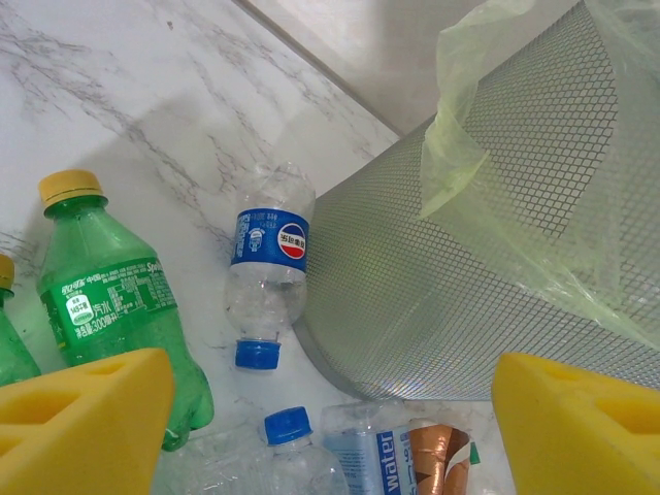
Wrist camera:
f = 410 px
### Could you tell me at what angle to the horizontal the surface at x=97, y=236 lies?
approx. 25 degrees

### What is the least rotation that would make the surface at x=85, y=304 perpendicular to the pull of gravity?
approx. 36 degrees

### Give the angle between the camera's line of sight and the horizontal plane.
approx. 42 degrees

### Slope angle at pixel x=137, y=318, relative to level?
approx. 16 degrees

